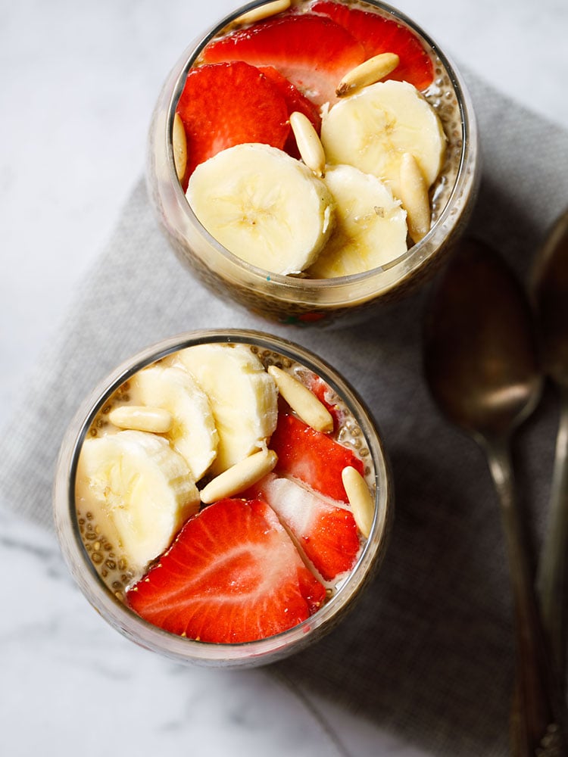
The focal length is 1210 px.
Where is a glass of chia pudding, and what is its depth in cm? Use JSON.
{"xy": [222, 498], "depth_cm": 25.9}
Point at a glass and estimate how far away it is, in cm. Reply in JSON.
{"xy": [158, 634], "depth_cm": 25.8}
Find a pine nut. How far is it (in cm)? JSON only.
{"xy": [414, 197], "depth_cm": 26.5}
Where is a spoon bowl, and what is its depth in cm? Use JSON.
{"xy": [482, 345], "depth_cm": 32.6}
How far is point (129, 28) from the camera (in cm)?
34.3
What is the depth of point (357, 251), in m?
0.266
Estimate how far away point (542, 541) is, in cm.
33.0
